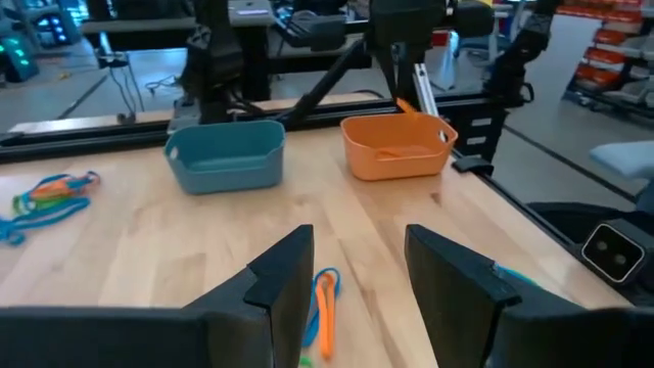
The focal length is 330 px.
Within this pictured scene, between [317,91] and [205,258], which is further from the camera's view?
[317,91]

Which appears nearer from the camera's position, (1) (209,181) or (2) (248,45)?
(1) (209,181)

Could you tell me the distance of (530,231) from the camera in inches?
14.81

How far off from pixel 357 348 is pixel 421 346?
0.168 ft

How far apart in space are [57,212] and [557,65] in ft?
12.645

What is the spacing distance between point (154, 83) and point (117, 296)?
3577mm

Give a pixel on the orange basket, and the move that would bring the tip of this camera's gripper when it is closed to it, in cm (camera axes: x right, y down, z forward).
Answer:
(398, 143), offset (9.9, -8.9, 42.3)

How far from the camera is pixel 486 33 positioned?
0.330 meters

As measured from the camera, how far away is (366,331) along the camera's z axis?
0.273 metres

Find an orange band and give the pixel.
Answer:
(322, 306)

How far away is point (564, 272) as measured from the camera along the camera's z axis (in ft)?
1.066

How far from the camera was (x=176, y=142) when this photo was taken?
45.8 centimetres

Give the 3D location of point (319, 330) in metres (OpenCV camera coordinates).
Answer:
(-0.009, 0.117, 0.270)

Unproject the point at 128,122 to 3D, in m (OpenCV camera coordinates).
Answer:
(-0.378, -0.122, 0.616)

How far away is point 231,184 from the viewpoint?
0.434m

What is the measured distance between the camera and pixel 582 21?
9.369 ft

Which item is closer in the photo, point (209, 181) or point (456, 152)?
point (209, 181)

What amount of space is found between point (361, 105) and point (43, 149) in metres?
0.550

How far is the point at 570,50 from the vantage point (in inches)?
117.28
